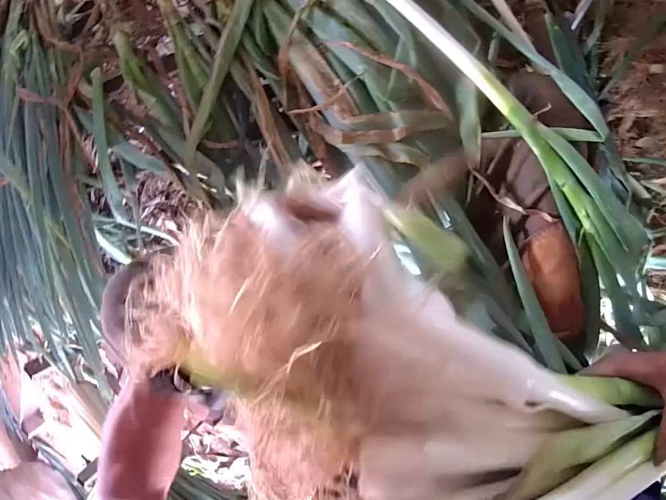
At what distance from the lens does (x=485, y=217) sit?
475 millimetres

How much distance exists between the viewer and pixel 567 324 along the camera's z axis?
1.338 ft

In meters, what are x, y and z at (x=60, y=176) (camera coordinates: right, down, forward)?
(-0.457, -0.110, 0.545)

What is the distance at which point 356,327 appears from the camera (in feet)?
0.590

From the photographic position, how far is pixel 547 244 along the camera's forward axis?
1.363 feet

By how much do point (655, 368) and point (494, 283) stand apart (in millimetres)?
219

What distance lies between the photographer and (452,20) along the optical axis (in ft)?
1.527

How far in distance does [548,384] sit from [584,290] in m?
0.261

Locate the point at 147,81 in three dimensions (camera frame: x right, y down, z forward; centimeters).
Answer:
(-32.6, -27.3, 58.9)

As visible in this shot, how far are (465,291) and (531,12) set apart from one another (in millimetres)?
442

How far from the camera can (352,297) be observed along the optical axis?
17.5cm

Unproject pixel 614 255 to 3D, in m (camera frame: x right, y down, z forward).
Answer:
(0.317, 0.009, 0.378)

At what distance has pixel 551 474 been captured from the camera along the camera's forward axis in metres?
0.215

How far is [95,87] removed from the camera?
55.0 centimetres

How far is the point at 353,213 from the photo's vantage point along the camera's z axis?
7.59 inches
